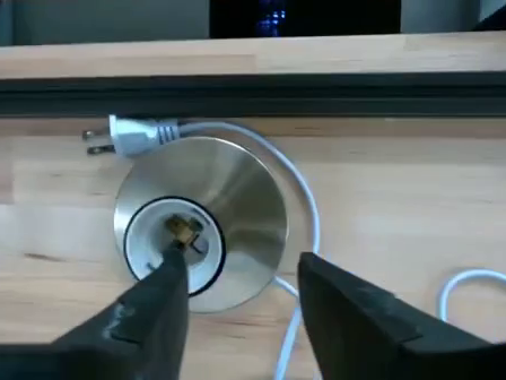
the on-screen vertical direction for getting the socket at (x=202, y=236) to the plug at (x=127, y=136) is up
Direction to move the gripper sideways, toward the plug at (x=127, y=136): left.
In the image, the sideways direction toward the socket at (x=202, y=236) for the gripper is left.
